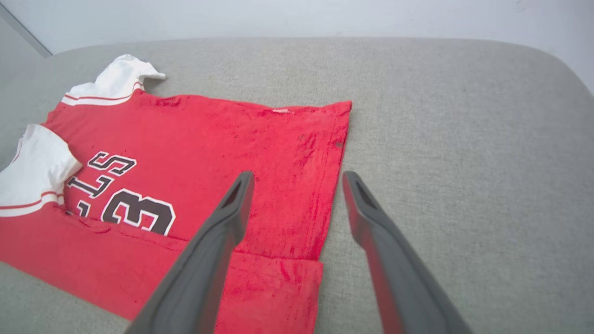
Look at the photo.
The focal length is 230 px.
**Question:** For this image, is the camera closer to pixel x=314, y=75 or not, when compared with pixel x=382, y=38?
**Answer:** yes

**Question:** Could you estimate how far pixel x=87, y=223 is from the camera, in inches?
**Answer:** 8.6

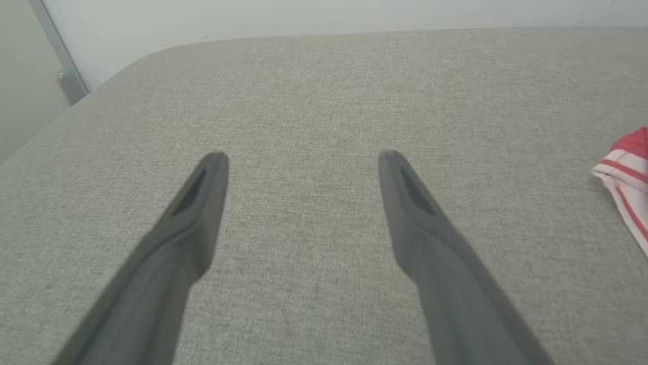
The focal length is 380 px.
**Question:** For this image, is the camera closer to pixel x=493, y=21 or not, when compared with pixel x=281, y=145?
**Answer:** no

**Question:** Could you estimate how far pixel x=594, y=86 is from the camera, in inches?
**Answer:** 11.5

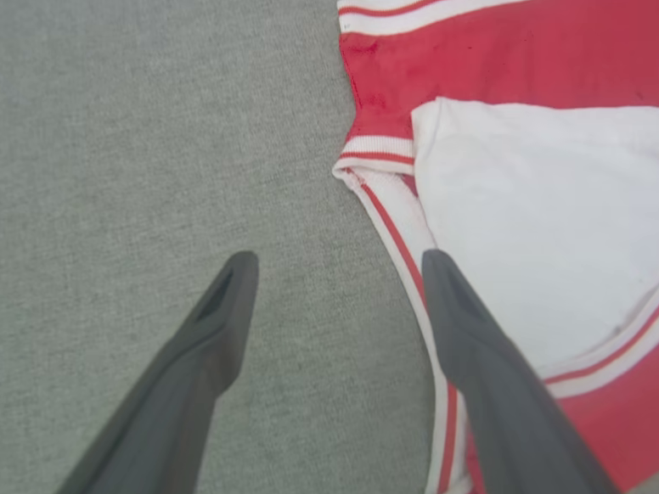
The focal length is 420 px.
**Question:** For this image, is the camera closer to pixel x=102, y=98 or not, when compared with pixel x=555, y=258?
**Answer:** no

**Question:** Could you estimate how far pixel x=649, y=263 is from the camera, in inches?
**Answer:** 6.4

